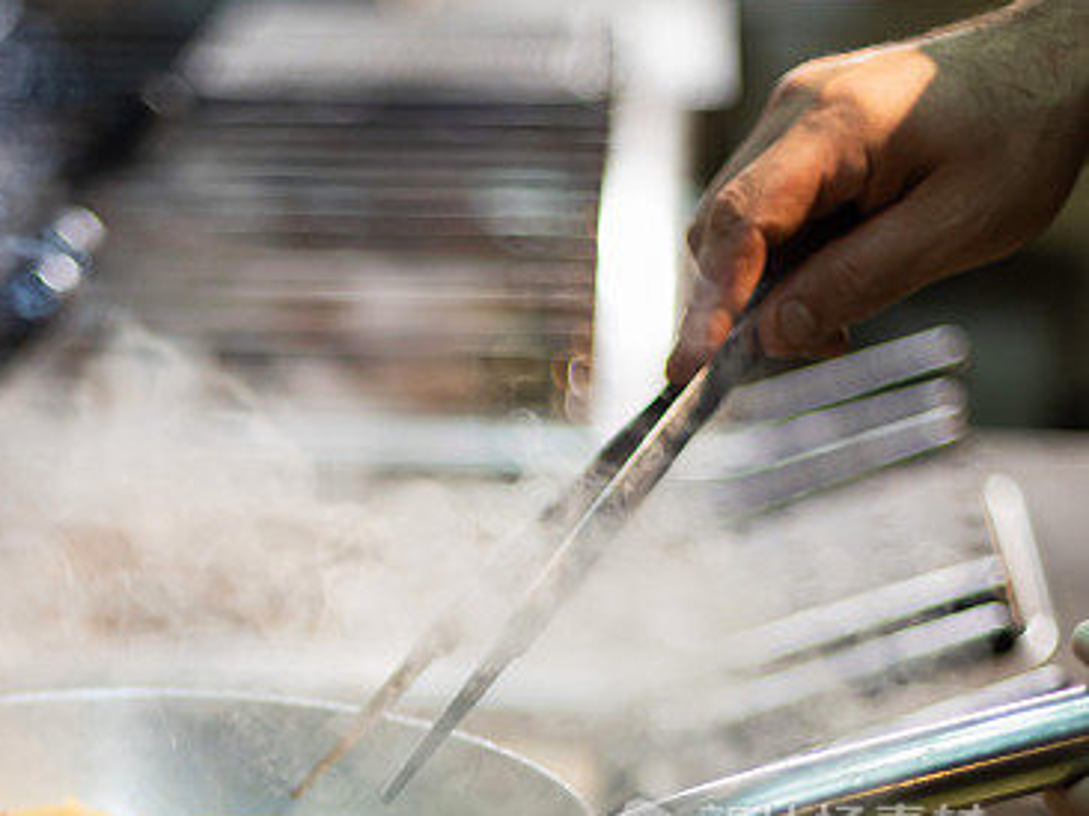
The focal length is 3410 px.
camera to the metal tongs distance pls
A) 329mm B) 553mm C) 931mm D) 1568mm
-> C
